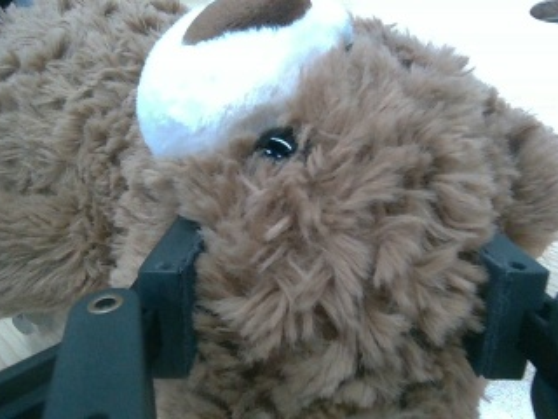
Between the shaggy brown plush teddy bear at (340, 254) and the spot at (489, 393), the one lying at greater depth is the spot at (489, 393).
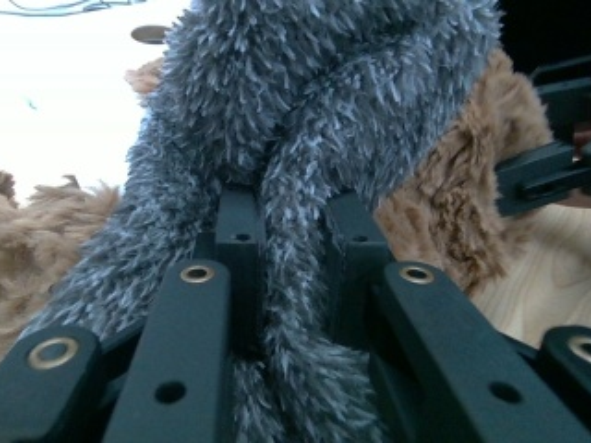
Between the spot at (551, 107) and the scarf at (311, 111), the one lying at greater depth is the spot at (551, 107).
